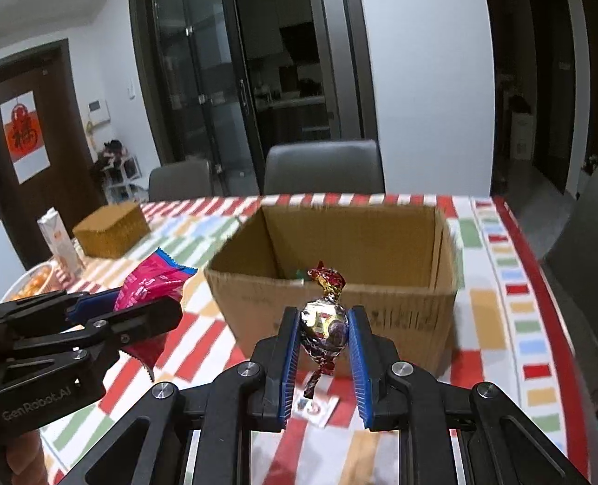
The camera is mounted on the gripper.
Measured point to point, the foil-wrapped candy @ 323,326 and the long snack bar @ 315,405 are 0.22 meters apart.
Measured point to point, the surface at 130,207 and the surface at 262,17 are 3.47 meters apart.
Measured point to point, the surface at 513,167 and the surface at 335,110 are 2.38 meters apart.
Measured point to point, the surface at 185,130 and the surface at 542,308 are 2.16 meters apart.
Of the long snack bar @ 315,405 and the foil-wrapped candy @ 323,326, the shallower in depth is the foil-wrapped candy.
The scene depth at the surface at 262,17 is 2.82 meters.
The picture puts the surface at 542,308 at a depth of 0.29 meters.
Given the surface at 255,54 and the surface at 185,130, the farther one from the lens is the surface at 255,54.
